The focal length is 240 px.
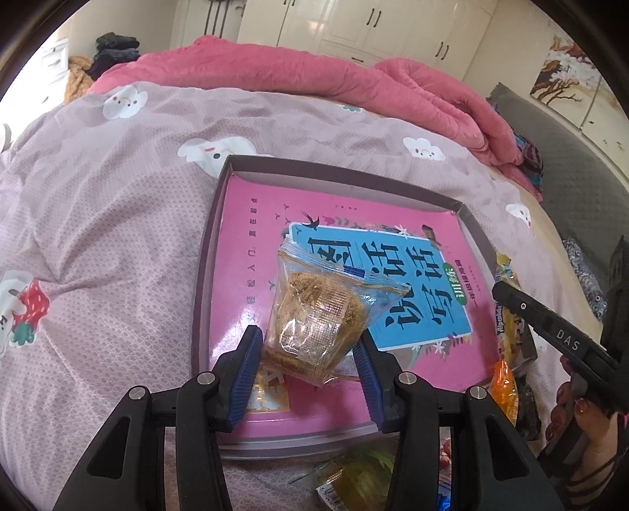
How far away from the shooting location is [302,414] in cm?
12.1

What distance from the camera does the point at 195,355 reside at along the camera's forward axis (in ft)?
0.339

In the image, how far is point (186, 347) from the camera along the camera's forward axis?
125 mm

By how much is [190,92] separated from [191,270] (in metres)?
0.347

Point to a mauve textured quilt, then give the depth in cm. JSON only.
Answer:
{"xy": [118, 220], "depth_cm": 15.3}

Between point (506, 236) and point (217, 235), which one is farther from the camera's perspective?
point (506, 236)

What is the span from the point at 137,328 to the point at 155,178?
0.134 metres

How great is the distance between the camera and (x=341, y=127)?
33.6 centimetres

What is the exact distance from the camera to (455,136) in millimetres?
603

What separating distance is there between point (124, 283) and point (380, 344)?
0.189 m

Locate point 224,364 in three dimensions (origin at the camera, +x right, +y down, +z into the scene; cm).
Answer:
(-3.2, 3.6, 8.2)

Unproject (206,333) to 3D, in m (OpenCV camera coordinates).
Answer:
(-0.059, 0.036, 0.126)

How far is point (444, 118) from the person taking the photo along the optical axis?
0.571 m

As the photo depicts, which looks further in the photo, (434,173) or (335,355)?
(434,173)

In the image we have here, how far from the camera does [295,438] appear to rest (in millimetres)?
112

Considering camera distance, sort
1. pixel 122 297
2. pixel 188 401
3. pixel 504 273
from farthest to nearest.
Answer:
pixel 504 273 > pixel 122 297 > pixel 188 401

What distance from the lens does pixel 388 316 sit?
0.578 feet

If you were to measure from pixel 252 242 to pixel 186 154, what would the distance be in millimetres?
144
